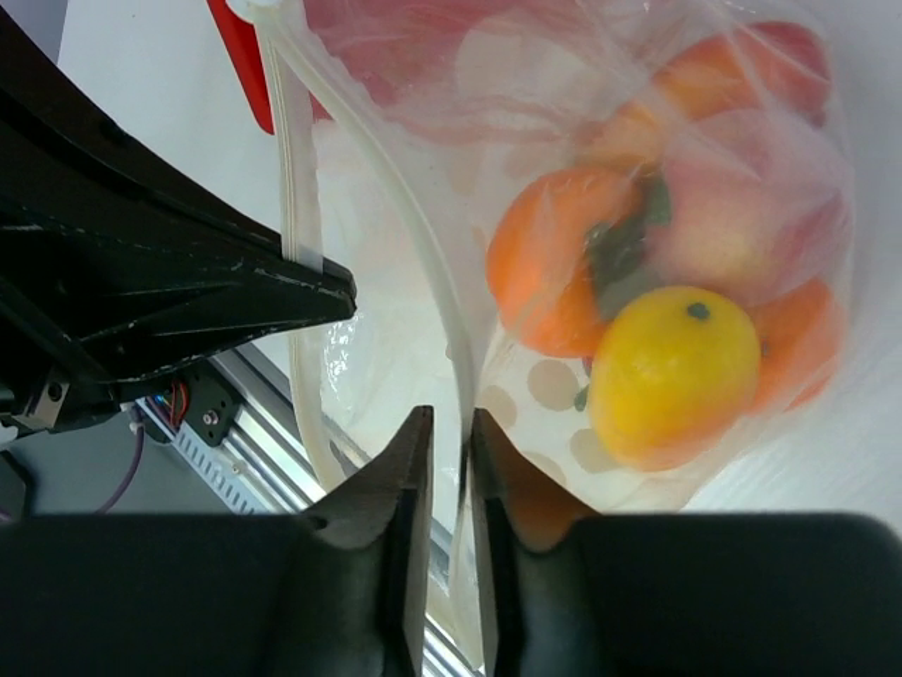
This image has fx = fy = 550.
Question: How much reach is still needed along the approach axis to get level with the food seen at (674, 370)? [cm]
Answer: 5.4

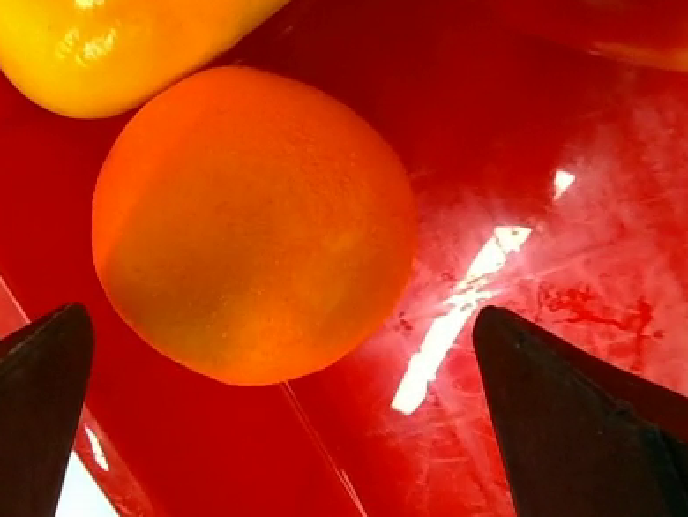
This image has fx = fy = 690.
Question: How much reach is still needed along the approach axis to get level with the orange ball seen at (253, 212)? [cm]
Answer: 0.9

